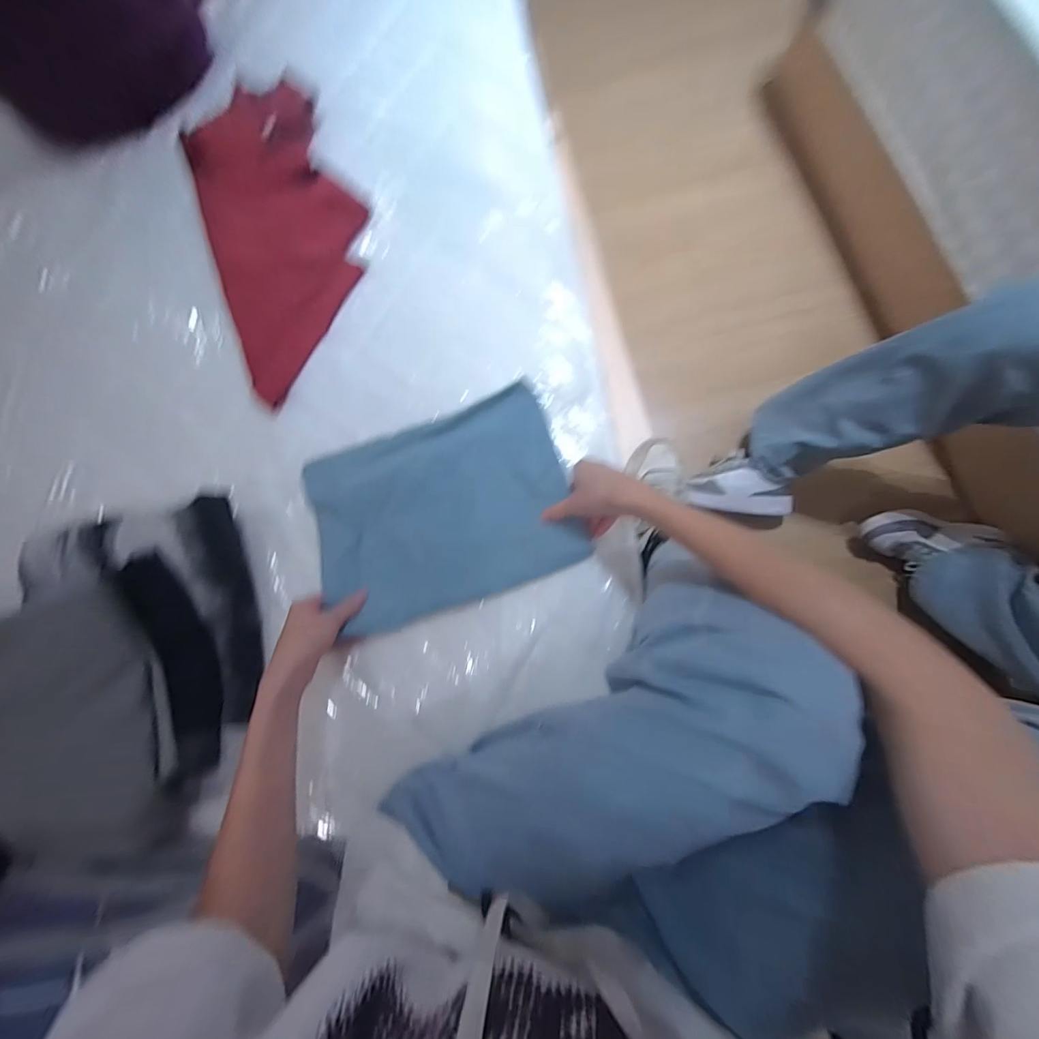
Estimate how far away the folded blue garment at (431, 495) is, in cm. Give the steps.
Opposite edges: (320, 567), (567, 472)
Actual size ≈ 32.5 cm
Size in pixels = √((567 - 320)² + (567 - 472)²) = 265 px
Focal length ≈ 440 px
Depth = focal length · actual size / size in pixels = 440 · 32.5 / 265 = 54.0 cm
